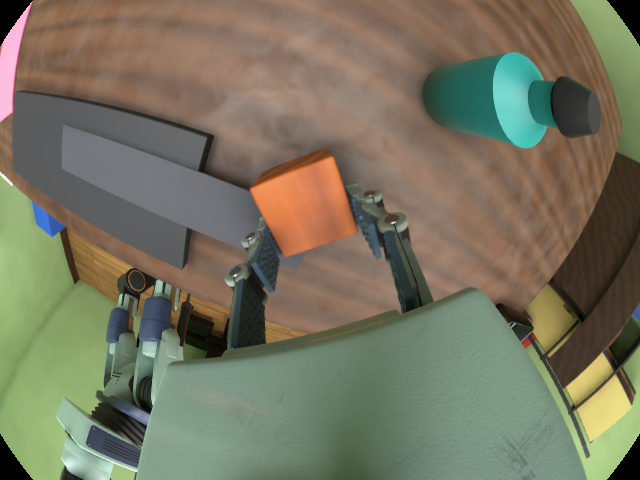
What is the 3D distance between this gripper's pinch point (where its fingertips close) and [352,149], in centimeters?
7.1

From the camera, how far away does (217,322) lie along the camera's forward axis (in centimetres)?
140.7

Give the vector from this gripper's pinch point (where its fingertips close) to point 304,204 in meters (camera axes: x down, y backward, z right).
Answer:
(-0.009, 0.020, -0.005)

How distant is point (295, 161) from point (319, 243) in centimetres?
6.6

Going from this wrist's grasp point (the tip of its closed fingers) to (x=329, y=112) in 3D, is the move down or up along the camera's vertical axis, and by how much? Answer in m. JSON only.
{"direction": "up", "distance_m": 0.089}

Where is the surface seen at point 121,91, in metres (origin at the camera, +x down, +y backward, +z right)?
(-0.149, -0.127, -0.199)

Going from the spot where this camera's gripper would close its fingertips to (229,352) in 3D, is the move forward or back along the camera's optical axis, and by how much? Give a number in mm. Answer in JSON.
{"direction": "back", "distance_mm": 112}

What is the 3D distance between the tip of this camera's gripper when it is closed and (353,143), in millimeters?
75

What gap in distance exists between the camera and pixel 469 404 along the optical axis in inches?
0.93

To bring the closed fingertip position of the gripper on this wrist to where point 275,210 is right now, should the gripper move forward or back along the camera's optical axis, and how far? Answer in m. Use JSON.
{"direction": "back", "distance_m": 0.019}

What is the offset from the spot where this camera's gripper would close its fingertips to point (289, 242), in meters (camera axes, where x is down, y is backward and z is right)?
(0.016, 0.005, -0.017)

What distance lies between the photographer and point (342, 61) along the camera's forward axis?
0.140 metres

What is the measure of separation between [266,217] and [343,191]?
56 mm

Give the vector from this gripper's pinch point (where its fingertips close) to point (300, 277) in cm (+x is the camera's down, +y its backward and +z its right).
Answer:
(5.6, -7.8, -1.7)

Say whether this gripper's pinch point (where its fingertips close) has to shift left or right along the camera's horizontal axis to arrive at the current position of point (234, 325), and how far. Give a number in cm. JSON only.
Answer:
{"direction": "left", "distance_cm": 3.1}

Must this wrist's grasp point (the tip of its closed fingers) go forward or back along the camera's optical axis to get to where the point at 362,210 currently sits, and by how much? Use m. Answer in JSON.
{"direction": "back", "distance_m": 0.039}

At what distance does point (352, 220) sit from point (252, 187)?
7.3 centimetres

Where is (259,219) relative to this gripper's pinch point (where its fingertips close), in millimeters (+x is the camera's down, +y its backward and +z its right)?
(-3, -19, -47)

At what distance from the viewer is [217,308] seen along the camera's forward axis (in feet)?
4.365

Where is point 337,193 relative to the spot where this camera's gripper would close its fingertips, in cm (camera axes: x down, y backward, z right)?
(-1.6, 2.3, 1.7)
